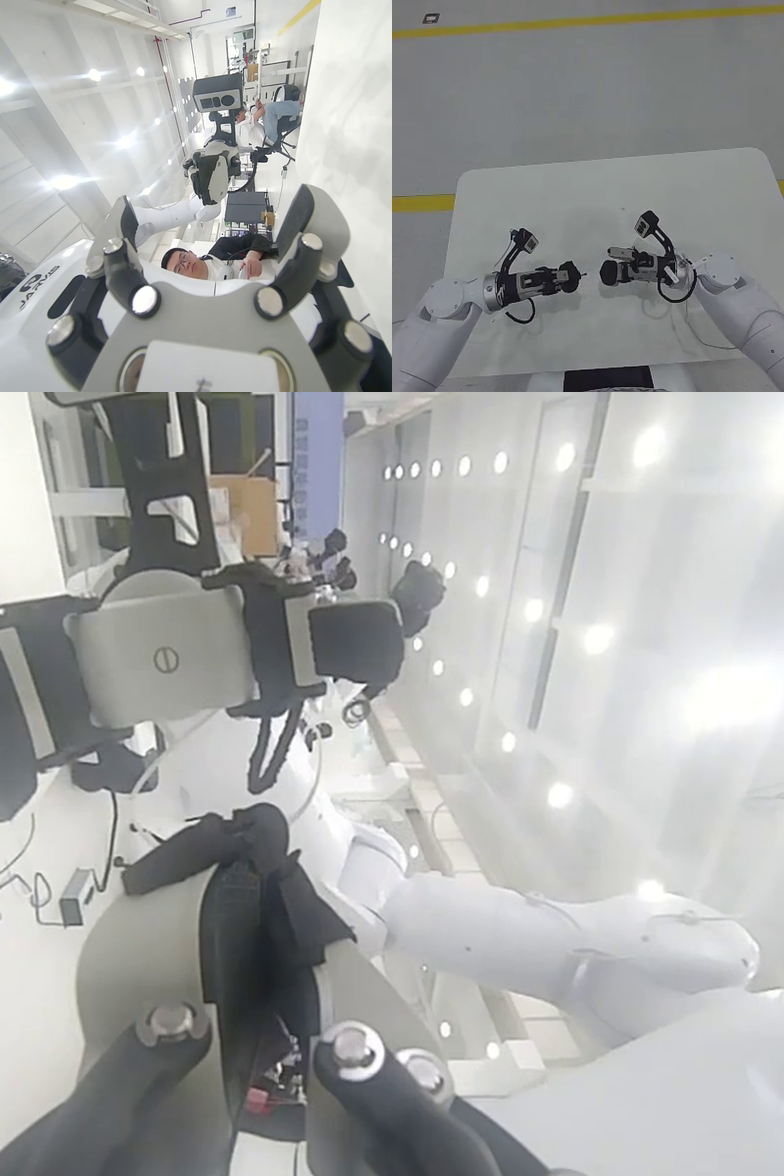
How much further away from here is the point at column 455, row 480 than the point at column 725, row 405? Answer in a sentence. Depth difference is 1.86 metres.
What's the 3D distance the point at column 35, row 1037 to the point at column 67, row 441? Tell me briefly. About 2.34 metres.
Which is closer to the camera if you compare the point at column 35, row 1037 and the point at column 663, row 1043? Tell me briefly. the point at column 663, row 1043
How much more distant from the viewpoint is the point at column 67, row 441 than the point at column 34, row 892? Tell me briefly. by 0.69 metres
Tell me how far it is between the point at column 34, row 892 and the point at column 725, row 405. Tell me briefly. Straight line: 5.42 metres.
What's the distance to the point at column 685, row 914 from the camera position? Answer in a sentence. I'd estimate 0.55 metres.
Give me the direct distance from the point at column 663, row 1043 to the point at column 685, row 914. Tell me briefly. Estimated: 0.17 metres.
